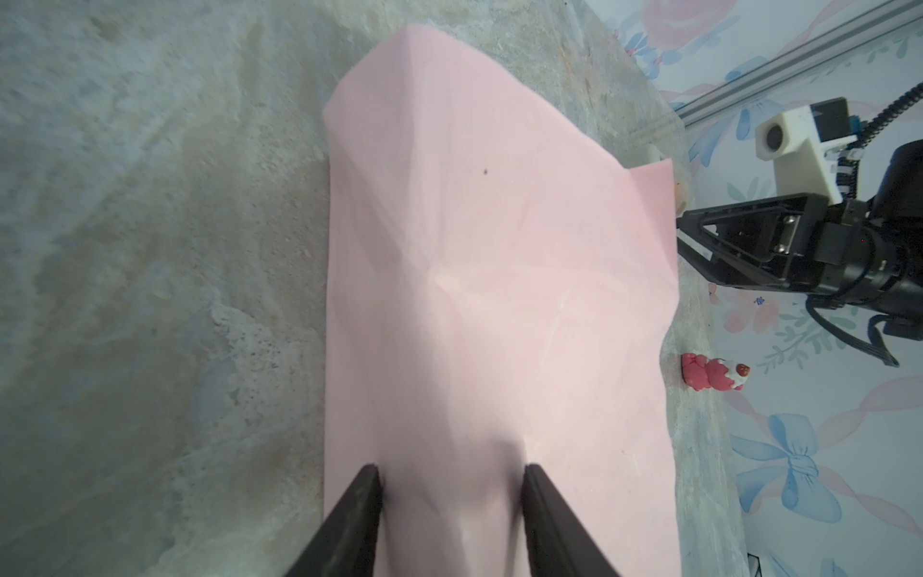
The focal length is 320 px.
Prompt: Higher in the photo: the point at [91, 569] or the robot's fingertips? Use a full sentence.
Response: In the photo, the robot's fingertips appear higher than the point at [91, 569].

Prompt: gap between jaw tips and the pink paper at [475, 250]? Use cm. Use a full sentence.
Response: The separation between the fingertips and the pink paper at [475, 250] measures 6.3 cm.

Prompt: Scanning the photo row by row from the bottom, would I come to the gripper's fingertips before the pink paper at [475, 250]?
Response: Yes.

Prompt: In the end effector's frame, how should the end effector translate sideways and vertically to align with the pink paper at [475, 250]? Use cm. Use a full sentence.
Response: The alignment correction needed for the pink paper at [475, 250] in gripper coordinates is 0.6 cm to the right and 6.0 cm up.

